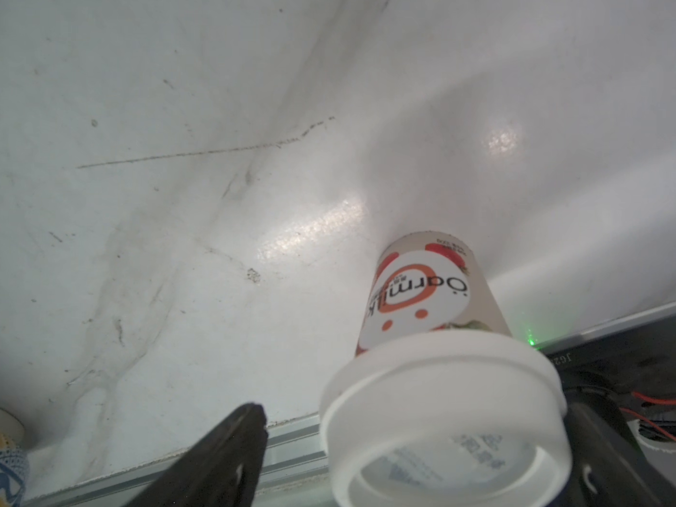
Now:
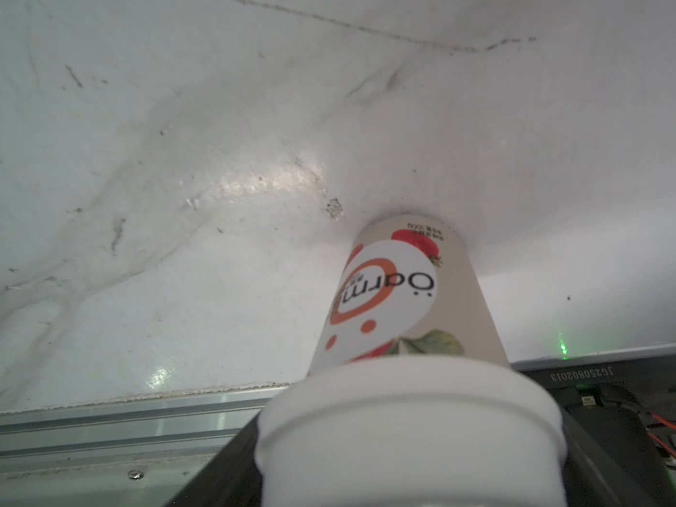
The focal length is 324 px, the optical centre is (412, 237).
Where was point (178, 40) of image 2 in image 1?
[104, 196]
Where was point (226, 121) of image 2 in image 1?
[154, 237]
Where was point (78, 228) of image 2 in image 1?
[94, 333]
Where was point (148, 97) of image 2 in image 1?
[101, 236]
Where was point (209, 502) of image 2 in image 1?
on the gripper
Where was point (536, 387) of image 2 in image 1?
on the gripper
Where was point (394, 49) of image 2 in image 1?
[238, 157]
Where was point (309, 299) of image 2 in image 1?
[269, 348]
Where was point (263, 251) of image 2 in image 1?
[219, 320]
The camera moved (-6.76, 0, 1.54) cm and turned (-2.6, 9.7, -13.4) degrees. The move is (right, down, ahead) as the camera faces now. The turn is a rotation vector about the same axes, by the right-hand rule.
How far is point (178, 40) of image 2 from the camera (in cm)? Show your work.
Match in image 1: (104, 196)
Lens distortion: small, but non-square pixels can throw off triangulation
Depth ≈ 8.6 cm
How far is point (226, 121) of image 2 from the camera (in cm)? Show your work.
Match in image 1: (154, 237)
Lens distortion: small, but non-square pixels can throw off triangulation
Depth ≈ 9.8 cm
